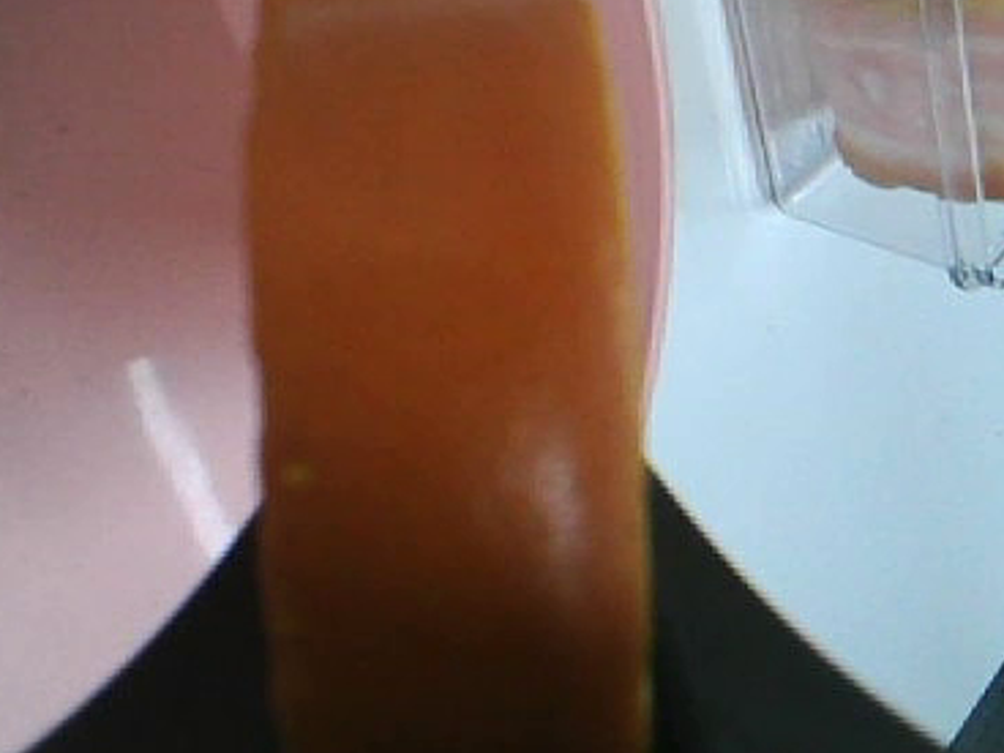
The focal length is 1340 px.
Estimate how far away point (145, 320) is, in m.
0.184
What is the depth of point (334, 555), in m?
0.066
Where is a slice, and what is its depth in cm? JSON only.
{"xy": [440, 266], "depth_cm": 6.4}
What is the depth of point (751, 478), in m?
0.313
